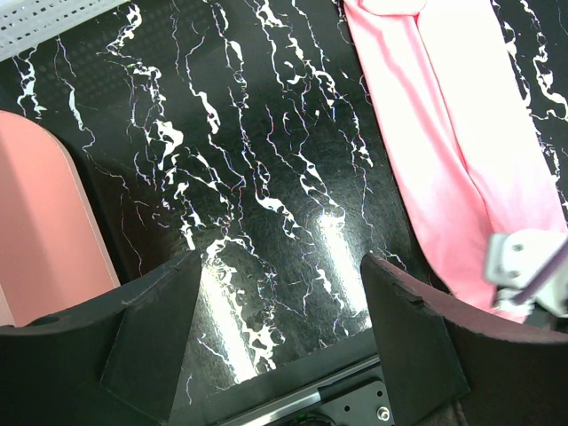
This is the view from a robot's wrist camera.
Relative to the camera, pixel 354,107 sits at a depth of forty-two centimetres.
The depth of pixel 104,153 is thirty-nine centimetres.
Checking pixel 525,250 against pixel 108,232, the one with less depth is pixel 525,250.
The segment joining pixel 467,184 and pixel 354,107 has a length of sixteen centimetres.
